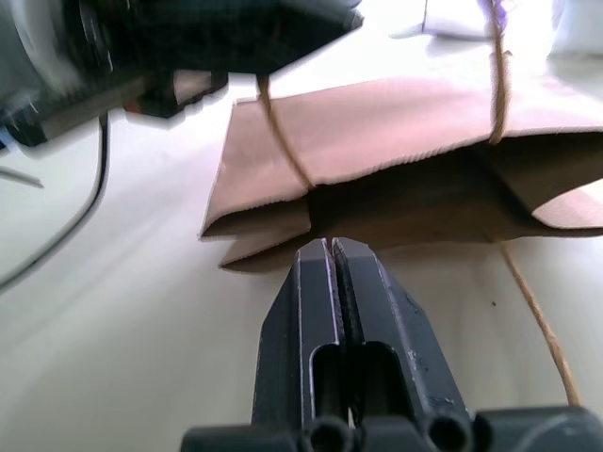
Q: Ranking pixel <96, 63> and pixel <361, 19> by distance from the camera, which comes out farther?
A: Pixel <96, 63>.
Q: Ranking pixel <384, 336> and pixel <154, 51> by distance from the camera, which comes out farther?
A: Pixel <154, 51>.
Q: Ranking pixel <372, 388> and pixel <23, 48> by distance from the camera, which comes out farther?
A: Pixel <23, 48>.
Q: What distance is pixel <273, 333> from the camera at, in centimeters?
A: 6.6 cm.
